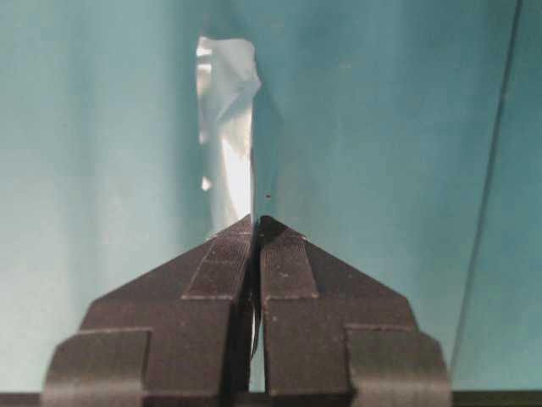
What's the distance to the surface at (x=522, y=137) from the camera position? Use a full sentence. Measured from the camera, the surface at (x=522, y=137) is 12.8 inches away.
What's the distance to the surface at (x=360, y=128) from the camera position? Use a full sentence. Measured from the camera, the surface at (x=360, y=128) is 12.4 inches away.
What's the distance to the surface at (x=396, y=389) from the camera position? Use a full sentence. Measured from the camera, the surface at (x=396, y=389) is 3.0 inches away.
